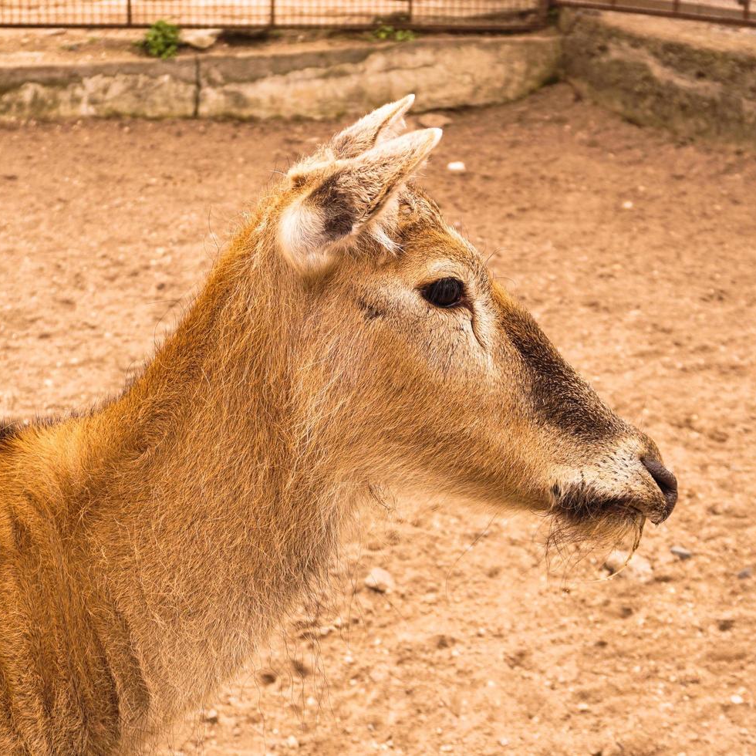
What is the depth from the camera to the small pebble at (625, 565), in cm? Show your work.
Edges: (603, 563), (653, 571)
Real size across the view ≈ 19.1 cm
Apparent size = √((653 − 603)² + (571 − 563)²) = 51 px
Focal length ≈ 1310 px
Distance = focal length × real size / apparent size = 1310 × 19.1 / 51 = 490.6 cm
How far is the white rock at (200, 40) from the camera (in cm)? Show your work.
Edges: (178, 38), (219, 38)
Real size across the view ≈ 30.2 cm
Apparent size = 219 − 178 = 41 px
Distance = focal length × real size / apparent size = 1310 × 30.2 / 41 = 964.9 cm
